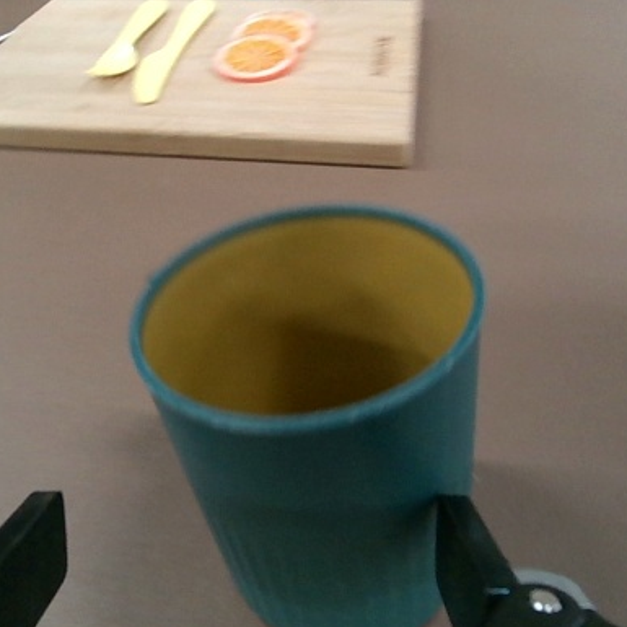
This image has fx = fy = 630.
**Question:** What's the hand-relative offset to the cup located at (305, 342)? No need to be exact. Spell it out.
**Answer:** right by fifteen millimetres / up by forty-six millimetres / forward by twenty-four millimetres

